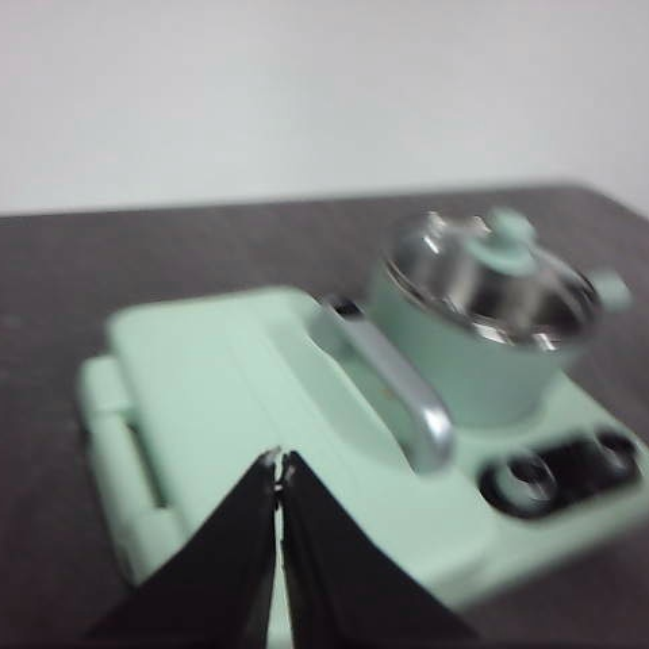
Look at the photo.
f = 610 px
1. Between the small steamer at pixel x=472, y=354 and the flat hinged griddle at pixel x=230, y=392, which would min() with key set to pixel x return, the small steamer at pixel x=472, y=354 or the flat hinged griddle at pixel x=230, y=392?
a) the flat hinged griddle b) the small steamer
a
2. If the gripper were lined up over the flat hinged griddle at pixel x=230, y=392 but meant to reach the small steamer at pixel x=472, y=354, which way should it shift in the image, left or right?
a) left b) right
b
